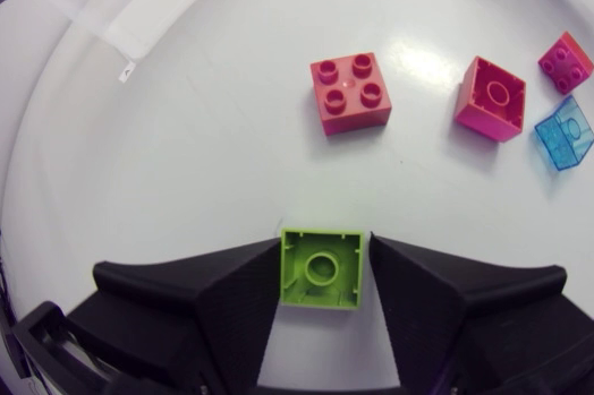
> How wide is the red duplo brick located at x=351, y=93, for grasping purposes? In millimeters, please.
Around 30 millimeters
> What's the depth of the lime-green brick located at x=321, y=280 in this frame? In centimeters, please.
Around 9.7 centimeters
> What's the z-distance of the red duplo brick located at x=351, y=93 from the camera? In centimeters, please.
Around 11.0 centimeters
